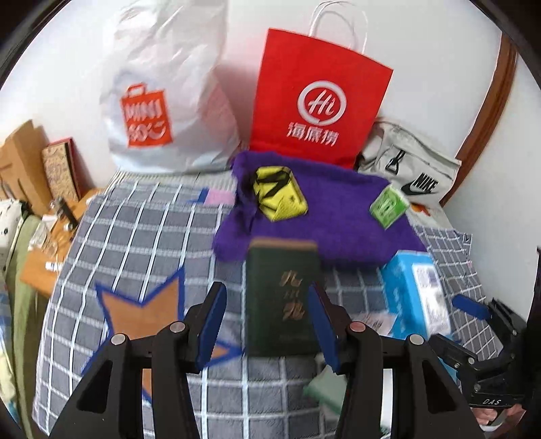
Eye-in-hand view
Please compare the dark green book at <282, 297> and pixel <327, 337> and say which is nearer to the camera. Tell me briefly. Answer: That would be pixel <327, 337>.
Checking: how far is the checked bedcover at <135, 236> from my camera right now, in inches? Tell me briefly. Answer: Roughly 10.1 in.
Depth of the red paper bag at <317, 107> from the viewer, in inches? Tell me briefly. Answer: I'd say 12.0 in.
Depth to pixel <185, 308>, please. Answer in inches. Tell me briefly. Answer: 8.4 in.
